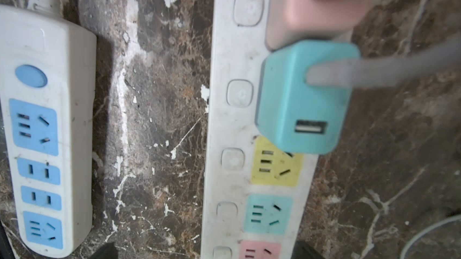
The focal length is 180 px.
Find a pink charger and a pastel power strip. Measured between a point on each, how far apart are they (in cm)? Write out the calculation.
Pink charger: at (304, 15), depth ≈ 5.9 cm
Pastel power strip: at (45, 50), depth ≈ 11.2 cm
Offset across the image ≈ 13.2 cm
Depth offset = 11.2 − 5.9 = 5.3 cm
Total distance = √(offset across the image² + depth offset²) = √(13.2² + 5.3²) = 14.2 cm
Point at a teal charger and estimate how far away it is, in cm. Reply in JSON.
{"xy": [301, 111], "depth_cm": 7.1}
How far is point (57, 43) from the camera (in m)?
0.11
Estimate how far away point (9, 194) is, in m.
0.18
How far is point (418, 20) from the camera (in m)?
0.12
